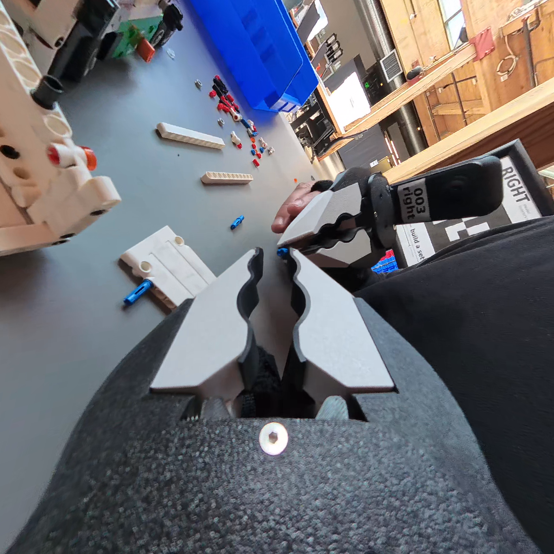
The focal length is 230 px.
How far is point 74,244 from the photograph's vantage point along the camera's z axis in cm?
11.1

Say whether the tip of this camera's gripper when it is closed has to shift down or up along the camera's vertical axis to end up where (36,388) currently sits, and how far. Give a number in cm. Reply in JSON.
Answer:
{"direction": "down", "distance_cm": 5.5}

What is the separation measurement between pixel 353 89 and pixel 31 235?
14.170ft

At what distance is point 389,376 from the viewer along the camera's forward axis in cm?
6.7

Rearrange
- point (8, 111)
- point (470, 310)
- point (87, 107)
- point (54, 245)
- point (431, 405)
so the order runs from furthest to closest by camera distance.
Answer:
point (470, 310) → point (87, 107) → point (54, 245) → point (8, 111) → point (431, 405)

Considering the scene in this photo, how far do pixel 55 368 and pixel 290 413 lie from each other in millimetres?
157

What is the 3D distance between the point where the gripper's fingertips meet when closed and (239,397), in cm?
9.8

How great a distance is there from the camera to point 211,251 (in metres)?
0.19

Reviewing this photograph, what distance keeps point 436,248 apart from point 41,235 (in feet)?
2.32

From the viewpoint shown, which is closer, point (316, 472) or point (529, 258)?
point (316, 472)

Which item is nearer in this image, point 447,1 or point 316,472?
point 316,472

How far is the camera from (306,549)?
3.7cm

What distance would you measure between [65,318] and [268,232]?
212mm

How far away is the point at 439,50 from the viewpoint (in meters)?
4.51

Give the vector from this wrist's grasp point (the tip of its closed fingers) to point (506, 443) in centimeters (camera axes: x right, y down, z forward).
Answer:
(15.7, 12.8, 0.6)

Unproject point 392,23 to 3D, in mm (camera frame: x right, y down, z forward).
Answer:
(2262, -4956, 4539)

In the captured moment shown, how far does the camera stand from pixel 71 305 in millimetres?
102

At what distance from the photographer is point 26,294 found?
0.301 ft

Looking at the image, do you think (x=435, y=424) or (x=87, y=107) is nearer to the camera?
(x=435, y=424)

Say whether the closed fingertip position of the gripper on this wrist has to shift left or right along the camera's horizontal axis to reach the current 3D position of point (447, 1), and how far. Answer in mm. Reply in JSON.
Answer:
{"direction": "right", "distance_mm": 3050}

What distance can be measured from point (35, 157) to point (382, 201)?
0.24 metres

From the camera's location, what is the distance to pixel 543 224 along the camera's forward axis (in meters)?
0.26

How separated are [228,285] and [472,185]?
204mm

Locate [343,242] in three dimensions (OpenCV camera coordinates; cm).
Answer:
(5.4, -2.8, 19.0)

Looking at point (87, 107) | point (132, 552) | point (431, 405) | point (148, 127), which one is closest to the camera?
point (132, 552)

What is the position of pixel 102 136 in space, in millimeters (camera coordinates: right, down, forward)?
(-108, -87, 144)

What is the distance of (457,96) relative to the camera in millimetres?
4713
